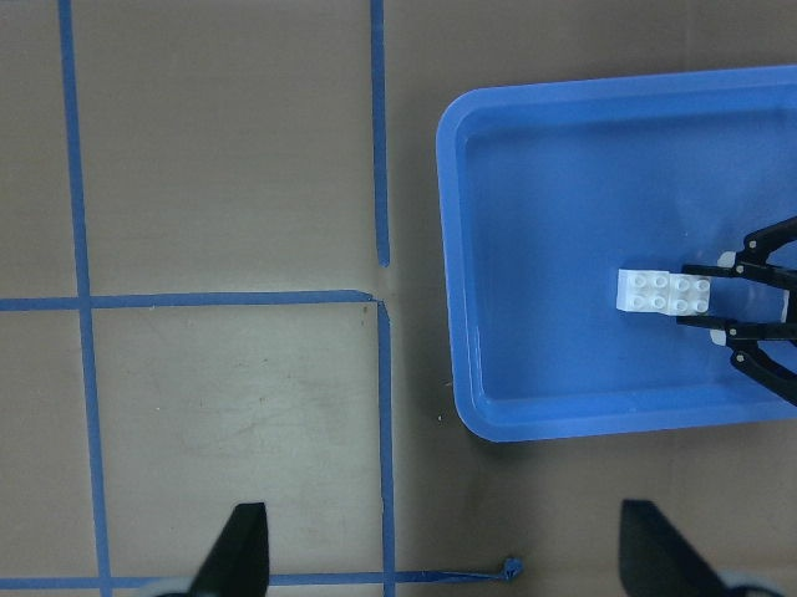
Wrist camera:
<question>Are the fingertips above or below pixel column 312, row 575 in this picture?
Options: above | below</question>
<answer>above</answer>
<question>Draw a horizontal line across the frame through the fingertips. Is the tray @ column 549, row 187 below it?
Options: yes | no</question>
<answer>no</answer>
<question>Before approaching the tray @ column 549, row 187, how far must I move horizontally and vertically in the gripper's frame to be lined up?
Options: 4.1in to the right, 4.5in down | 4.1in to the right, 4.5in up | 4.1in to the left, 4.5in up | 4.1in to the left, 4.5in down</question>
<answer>4.1in to the right, 4.5in up</answer>
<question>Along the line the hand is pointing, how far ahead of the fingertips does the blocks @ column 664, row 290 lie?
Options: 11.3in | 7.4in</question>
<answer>11.3in</answer>
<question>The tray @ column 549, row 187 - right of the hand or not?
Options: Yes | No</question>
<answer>Yes</answer>
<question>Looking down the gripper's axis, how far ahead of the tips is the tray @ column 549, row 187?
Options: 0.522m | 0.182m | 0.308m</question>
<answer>0.308m</answer>
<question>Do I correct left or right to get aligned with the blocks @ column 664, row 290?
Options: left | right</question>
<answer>right</answer>
